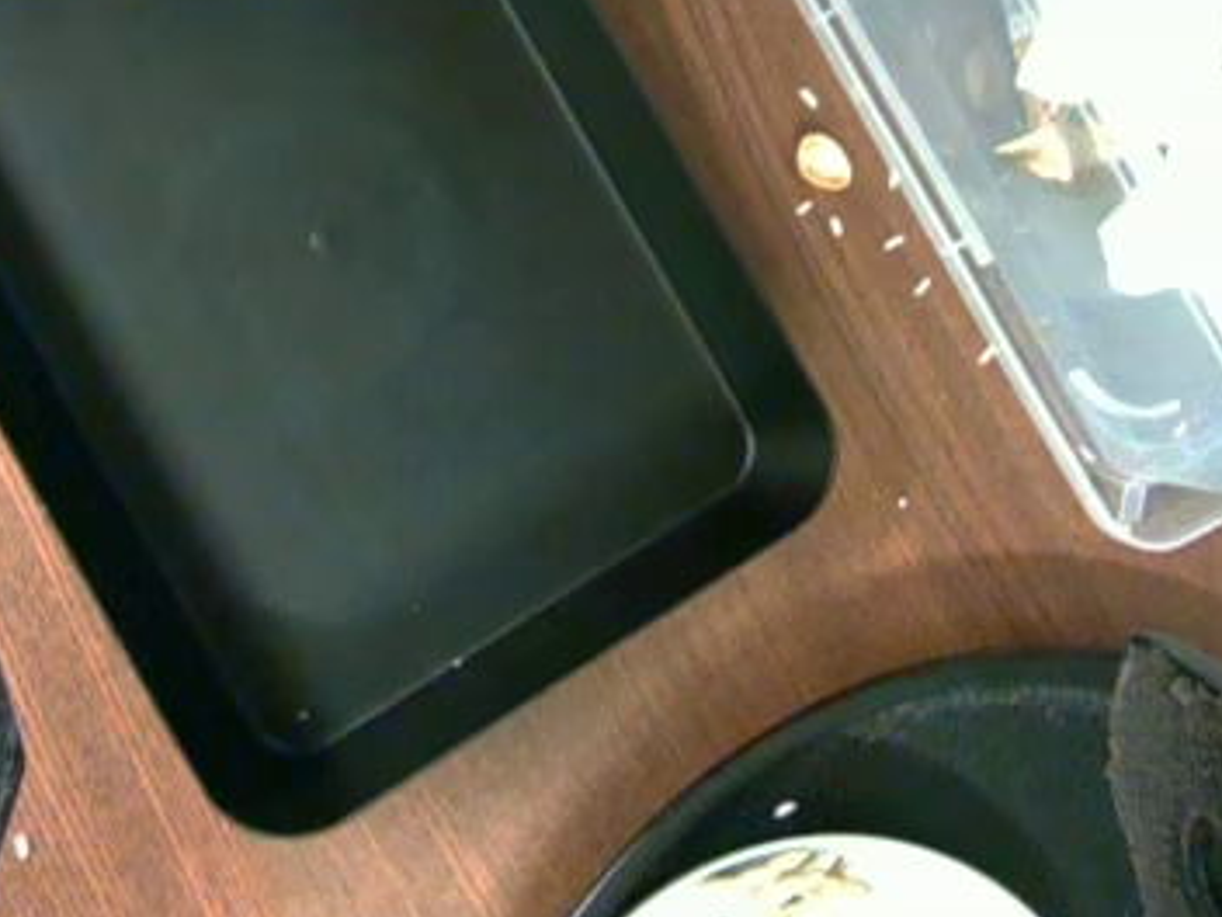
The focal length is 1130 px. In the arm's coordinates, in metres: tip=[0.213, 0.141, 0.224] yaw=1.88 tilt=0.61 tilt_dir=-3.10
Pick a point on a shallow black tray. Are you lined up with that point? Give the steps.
Shallow black tray: pixel (348, 307)
Spot straight below the gripper: (418, 527)
Gap right in the image: about -0.022 m
Gap up in the image: about 0.064 m
Image right, in the arm's axes = (cos(yaw), sin(yaw)) = (cos(1.88), sin(1.88)) = (-0.304, 0.953)
Image up, in the arm's axes = (-sin(yaw), cos(yaw)) = (-0.953, -0.304)
Move = gap right * image right + gap up * image up = -0.022 * (-0.304, 0.953) + 0.064 * (-0.953, -0.304) = (-0.054, -0.040) m
New position = tip + move = (0.213, 0.141) + (-0.054, -0.040) = (0.159, 0.101) m
Distance to move = sqrt((-0.054)^2 + (-0.040)^2) = 0.067 m
Lined up (within 0.02 m)? 0.067 >= 0.02, so no
